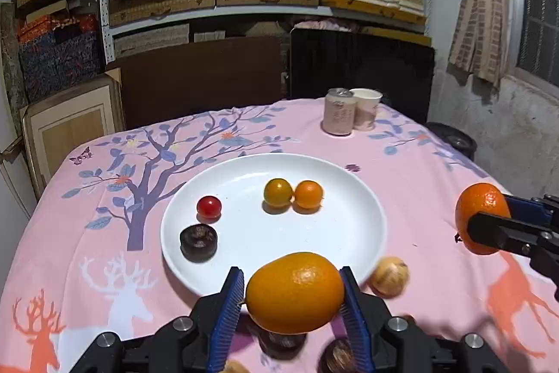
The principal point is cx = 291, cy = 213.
Question: If the camera's axes are x right, y down, z forward, what are the coordinates of the smooth yellow-orange citrus relative to the camera, in cm?
Answer: (0.2, 3.1, 9.4)

